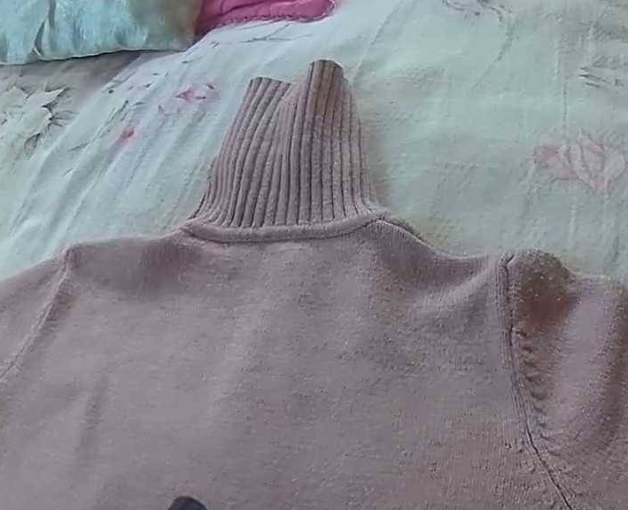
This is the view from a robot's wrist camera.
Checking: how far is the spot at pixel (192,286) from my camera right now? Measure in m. 0.379 m
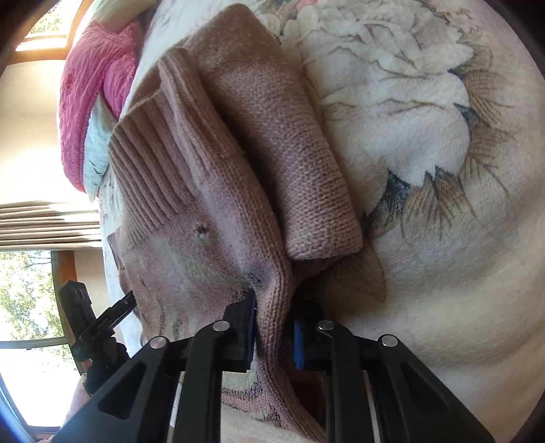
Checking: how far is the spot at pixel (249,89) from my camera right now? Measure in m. 0.076 m
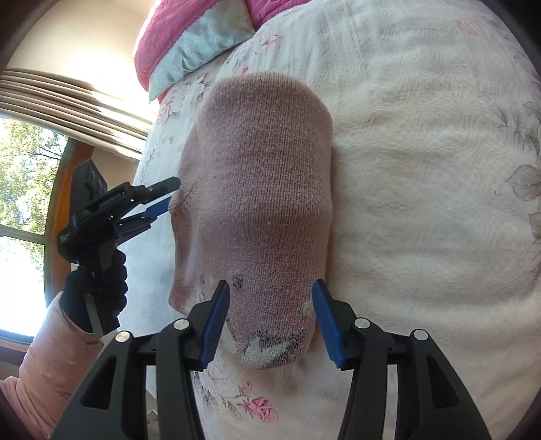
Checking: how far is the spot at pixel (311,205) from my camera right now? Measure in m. 0.134 m
